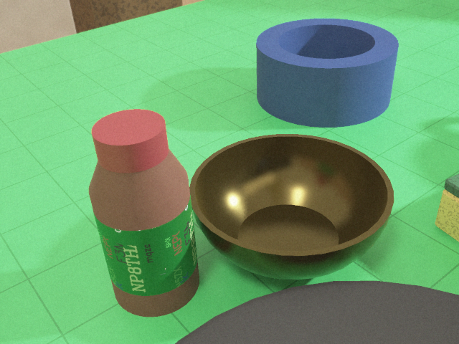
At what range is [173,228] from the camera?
0.214 meters

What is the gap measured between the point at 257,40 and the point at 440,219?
0.678 ft

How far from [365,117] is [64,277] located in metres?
0.244

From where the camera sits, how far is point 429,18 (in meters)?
0.573

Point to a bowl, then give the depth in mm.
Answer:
(291, 204), 297 mm

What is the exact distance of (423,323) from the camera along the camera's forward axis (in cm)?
20.7

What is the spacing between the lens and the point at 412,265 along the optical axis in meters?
0.258

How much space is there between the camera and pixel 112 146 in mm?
192

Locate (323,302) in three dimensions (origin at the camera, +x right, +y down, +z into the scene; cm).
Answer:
(4.0, 5.6, 21.4)

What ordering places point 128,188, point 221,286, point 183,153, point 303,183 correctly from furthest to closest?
point 183,153, point 303,183, point 221,286, point 128,188

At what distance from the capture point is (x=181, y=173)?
0.215m

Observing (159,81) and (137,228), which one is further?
(159,81)

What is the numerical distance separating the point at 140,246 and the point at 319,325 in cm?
8.3

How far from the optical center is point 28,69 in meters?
0.500

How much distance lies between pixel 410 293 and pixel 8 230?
0.225 metres

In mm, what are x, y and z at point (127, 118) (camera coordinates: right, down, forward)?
(-43, -22, 209)

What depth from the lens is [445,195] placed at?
10.47 inches

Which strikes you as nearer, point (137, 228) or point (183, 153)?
point (137, 228)
